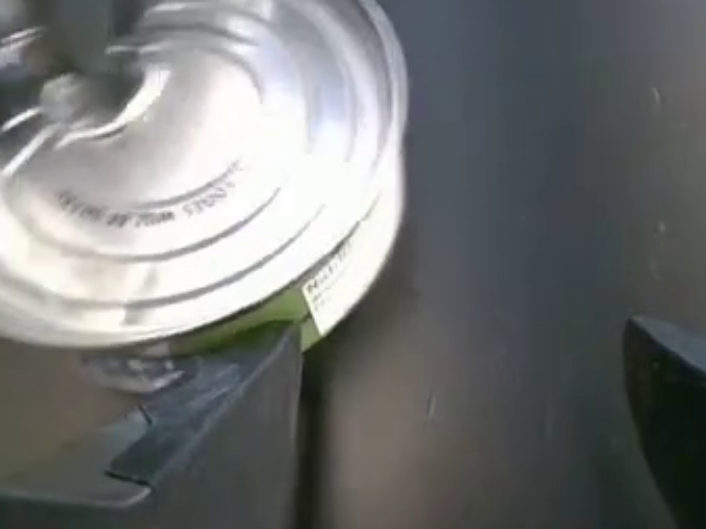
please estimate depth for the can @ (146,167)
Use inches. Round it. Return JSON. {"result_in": 5}
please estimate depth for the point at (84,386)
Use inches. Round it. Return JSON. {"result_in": 5}
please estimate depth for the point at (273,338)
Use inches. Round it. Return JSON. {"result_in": 4}
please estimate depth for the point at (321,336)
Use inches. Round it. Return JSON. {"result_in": 5}
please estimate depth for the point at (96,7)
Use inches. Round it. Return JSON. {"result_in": 5}
